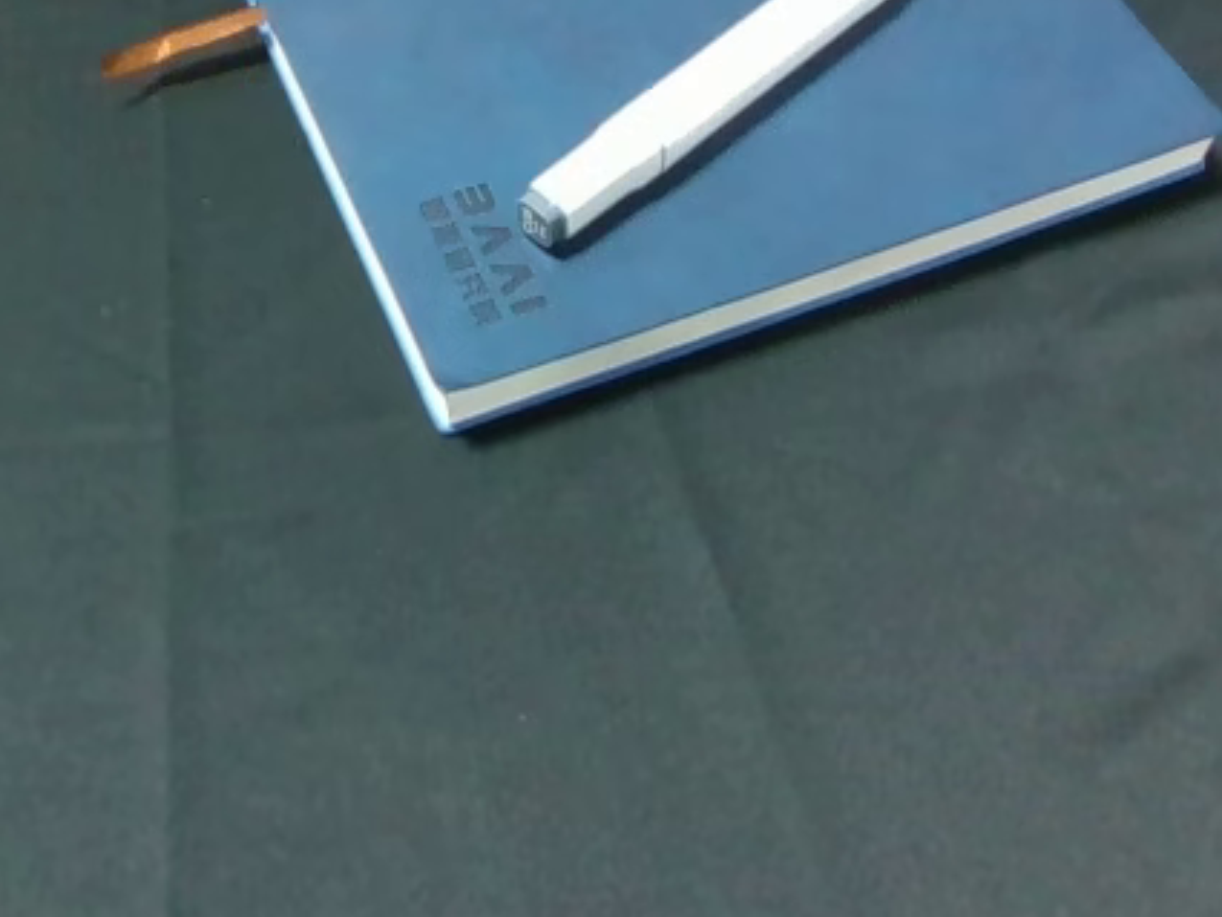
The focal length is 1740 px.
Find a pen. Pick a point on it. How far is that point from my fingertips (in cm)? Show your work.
Where the fingertips would meet: pixel (531, 845), depth ≈ 12.4 cm
Pen: pixel (743, 73), depth ≈ 42.3 cm
Forward = object depth - fingertip depth = 42.3 - 12.4 = 29.9 cm
Right of the fingertips ≈ 5.9 cm
Down from the fingertips ≈ -11.4 cm
Distance = √(forward² + right² + down²) = √(29.9² + 5.9² + (-11.4)²) = 32.5 cm
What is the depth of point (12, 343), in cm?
41.6
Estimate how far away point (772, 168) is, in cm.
42.0
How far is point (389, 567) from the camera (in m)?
0.381
